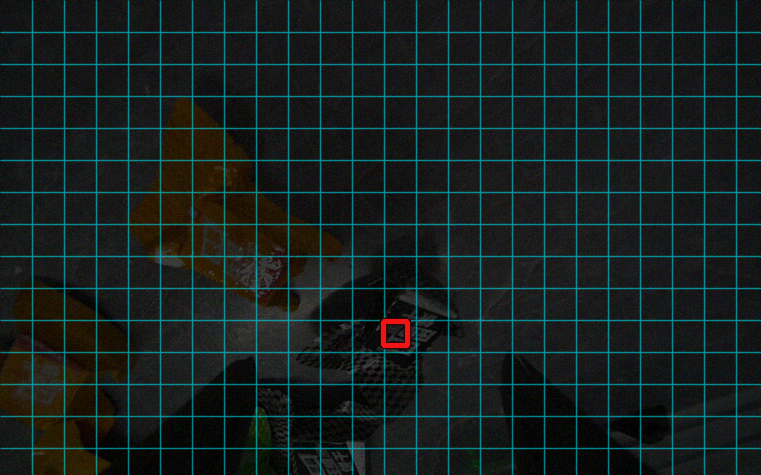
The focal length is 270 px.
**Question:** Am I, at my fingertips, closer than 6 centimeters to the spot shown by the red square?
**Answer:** Yes

